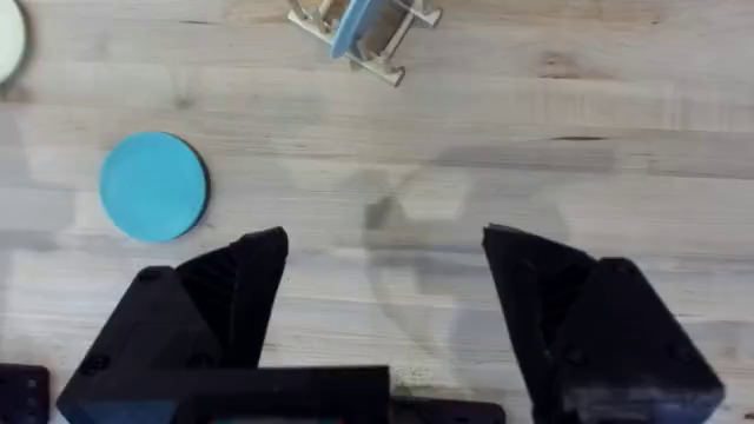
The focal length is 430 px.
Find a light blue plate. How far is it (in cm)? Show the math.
Pixel: (153, 178)
Edges: (153, 132), (153, 240)
Span in the image = 240 − 132 = 108 px
True span ≈ 11.4 cm
Distance = focal length × true span / span in the image = 430 × 11.4 / 108 = 45.4 cm
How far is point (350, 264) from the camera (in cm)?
44.8
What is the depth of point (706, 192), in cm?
42.1
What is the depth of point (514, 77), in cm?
42.7
